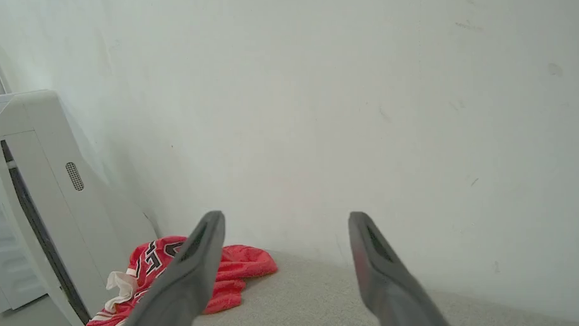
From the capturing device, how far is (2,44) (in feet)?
5.464

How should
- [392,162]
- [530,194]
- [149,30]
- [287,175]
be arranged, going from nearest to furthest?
[530,194] → [392,162] → [287,175] → [149,30]

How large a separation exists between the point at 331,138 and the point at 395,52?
0.557ft

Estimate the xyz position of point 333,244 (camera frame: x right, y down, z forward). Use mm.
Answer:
(88, 165, 616)

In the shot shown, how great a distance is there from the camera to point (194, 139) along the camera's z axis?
0.806 m

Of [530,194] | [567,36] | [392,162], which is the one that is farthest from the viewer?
[392,162]

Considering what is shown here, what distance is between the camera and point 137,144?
3.363ft

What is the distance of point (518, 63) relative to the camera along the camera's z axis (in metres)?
0.347

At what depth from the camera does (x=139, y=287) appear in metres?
0.464

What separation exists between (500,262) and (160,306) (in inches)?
19.19

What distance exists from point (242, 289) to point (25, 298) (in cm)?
138.7

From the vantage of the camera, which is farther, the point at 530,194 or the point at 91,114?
the point at 91,114

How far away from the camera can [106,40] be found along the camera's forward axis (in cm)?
92.5

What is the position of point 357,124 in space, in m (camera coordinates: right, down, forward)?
(0.106, -0.061, 0.498)

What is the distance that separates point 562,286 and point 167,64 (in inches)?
33.74

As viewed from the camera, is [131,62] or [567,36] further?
[131,62]

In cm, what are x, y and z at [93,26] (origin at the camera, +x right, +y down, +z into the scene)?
(-59.8, -41.4, 95.0)

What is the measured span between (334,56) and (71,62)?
110.6 cm

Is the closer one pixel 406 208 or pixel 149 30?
pixel 406 208

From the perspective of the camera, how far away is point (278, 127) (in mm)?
608

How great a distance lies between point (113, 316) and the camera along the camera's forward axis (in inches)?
17.31

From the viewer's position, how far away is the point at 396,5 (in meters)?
0.409

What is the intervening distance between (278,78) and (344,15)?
161 millimetres
